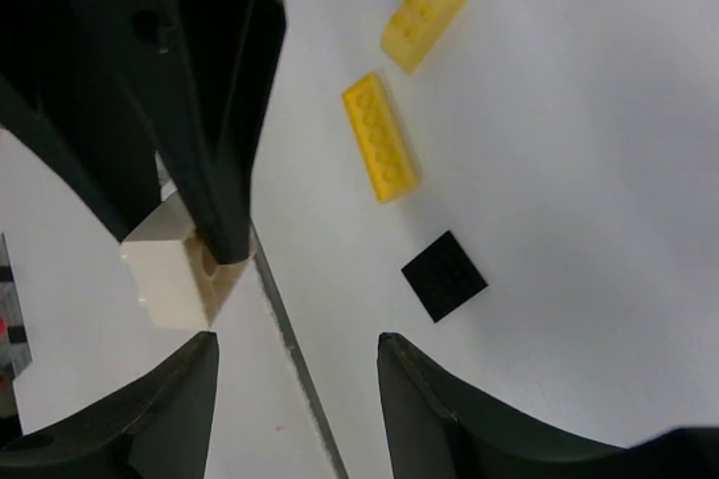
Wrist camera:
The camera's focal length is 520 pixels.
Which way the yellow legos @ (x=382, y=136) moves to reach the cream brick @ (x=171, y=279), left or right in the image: left.
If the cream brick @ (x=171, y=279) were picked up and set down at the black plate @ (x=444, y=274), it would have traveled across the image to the right.
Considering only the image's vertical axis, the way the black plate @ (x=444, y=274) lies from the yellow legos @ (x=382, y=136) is down.
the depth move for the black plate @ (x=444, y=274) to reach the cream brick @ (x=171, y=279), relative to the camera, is closer
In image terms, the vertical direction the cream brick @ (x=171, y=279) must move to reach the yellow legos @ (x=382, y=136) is up.
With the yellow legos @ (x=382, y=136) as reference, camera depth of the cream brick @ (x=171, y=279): closer.
